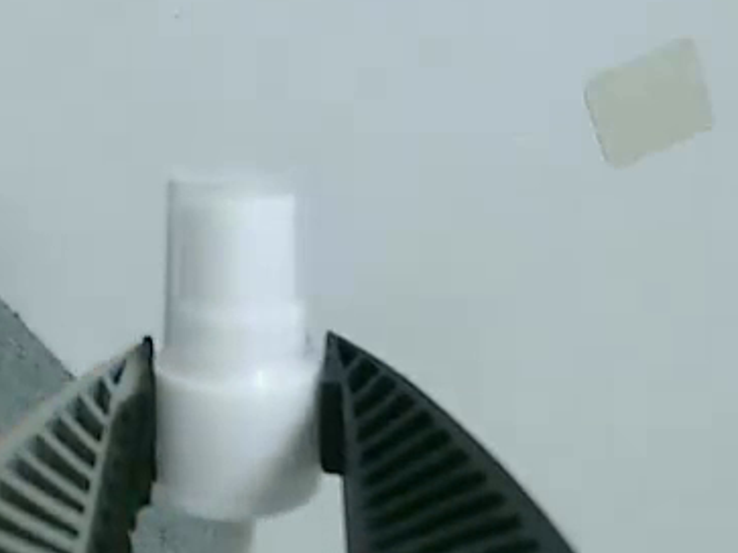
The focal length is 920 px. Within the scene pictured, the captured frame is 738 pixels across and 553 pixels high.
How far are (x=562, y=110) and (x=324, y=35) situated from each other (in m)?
0.126

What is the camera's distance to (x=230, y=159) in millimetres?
477

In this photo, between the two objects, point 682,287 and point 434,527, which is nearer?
point 434,527

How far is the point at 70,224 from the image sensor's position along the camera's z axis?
1.604ft

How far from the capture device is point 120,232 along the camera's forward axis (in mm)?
493

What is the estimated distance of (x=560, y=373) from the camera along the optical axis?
1.820 feet

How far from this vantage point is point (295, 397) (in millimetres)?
125

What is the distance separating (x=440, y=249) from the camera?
0.507m

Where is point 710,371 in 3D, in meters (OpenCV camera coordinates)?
(0.198, 0.055, 0.559)

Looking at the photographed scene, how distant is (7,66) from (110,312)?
14.7 cm

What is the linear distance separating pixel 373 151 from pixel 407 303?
0.096 meters

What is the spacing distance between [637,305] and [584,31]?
16.4 cm

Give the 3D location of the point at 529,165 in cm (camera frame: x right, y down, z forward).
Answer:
(8.3, -5.8, 48.5)

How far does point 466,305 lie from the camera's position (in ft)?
1.729

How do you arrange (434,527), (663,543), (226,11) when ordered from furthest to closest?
(663,543), (226,11), (434,527)

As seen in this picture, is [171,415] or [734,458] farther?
[734,458]

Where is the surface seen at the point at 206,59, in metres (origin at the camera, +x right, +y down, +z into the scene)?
(-0.081, -0.108, 0.449)

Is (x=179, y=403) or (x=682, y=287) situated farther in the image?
(x=682, y=287)

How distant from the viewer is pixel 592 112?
0.474 m

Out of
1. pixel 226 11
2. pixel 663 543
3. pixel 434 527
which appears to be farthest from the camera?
pixel 663 543

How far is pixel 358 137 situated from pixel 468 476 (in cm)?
38.2

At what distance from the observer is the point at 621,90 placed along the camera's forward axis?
0.469 metres

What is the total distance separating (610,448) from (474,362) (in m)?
0.109
